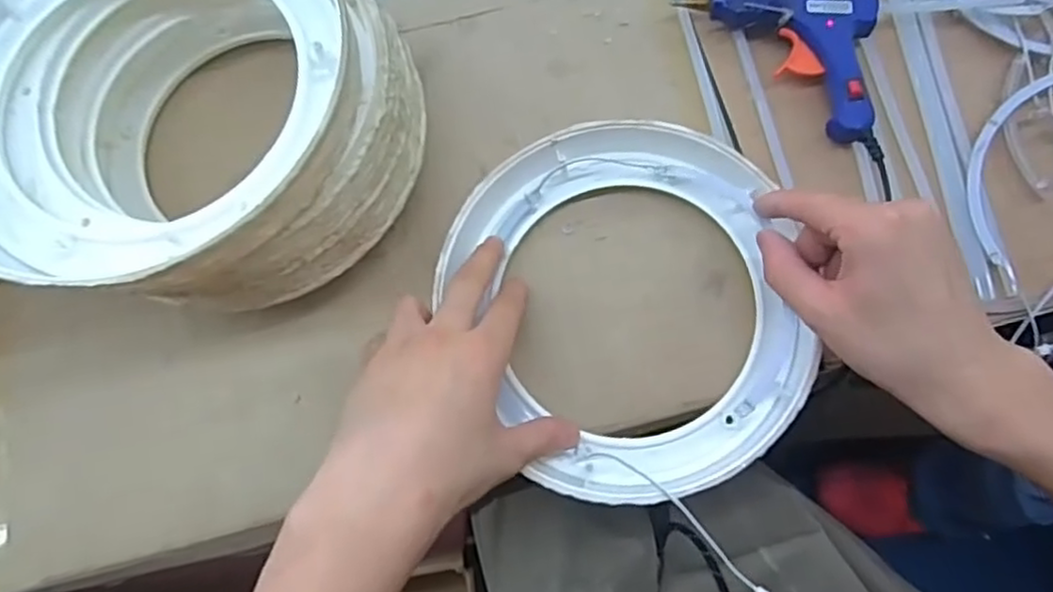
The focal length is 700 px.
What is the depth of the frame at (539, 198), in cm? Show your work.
Endpoints: (433, 298), (780, 300)
True span: about 20.0 cm
Apparent span = sqrt((780 - 433)^2 + (300 - 298)^2) = 347 px
Depth = focal length * true span / apparent span = 700 * 20.0 / 347 = 40.3 cm
